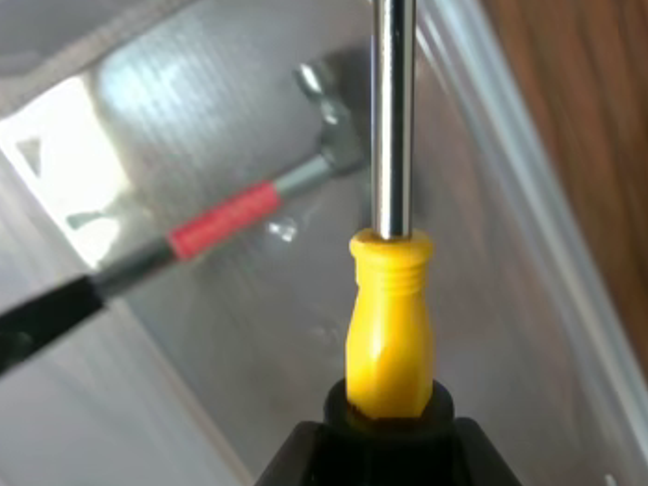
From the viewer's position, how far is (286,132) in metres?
0.222

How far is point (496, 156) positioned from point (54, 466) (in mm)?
254

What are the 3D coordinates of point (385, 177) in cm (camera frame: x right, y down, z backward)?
(0.9, -0.9, -8.3)

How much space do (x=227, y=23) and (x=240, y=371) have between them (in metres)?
0.143

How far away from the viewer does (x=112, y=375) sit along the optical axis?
276mm

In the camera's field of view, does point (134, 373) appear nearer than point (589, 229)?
No

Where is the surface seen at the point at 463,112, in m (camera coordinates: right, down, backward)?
(0.050, -0.046, -0.210)

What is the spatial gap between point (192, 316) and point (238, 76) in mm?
102

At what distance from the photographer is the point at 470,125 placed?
212mm

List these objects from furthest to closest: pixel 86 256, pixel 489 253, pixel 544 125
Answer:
pixel 86 256
pixel 489 253
pixel 544 125

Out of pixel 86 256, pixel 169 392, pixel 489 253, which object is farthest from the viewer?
pixel 169 392

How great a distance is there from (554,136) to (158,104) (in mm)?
143

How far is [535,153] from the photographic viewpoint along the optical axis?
0.212 metres

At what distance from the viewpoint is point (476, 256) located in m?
0.230

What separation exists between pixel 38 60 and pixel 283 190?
10.6cm

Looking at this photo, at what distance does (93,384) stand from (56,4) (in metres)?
0.160

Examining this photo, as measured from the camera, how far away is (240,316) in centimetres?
25.5

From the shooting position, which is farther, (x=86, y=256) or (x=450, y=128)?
(x=86, y=256)

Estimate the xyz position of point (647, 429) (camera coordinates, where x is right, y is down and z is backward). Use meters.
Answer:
(0.140, 0.081, -0.248)

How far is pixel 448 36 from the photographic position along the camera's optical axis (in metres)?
0.201

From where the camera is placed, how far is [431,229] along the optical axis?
0.749 ft

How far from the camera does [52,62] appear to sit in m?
0.225

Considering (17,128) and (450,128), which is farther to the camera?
(17,128)
